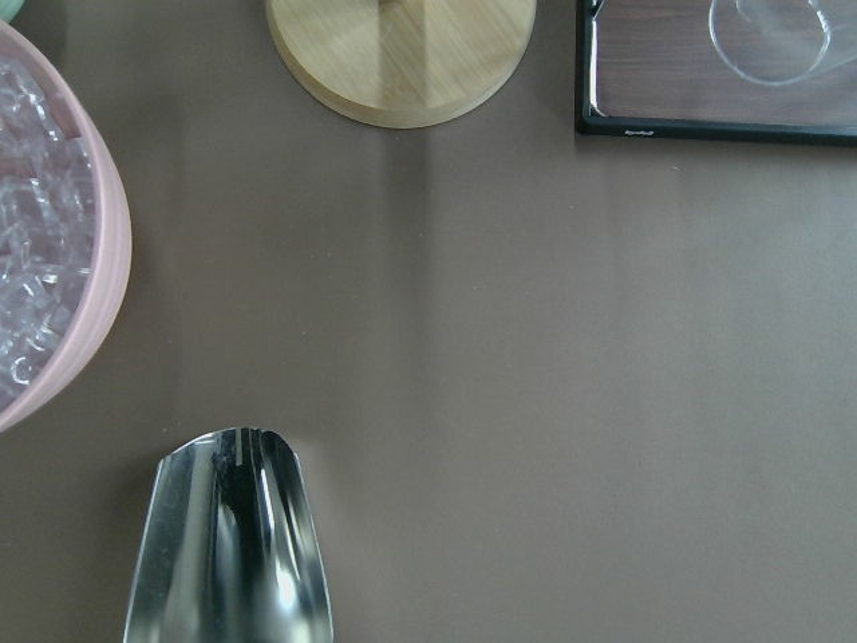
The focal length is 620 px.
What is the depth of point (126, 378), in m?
0.330
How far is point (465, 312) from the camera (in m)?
0.337
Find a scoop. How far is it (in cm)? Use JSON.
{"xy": [230, 572], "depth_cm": 30.1}
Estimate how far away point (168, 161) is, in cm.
33.9
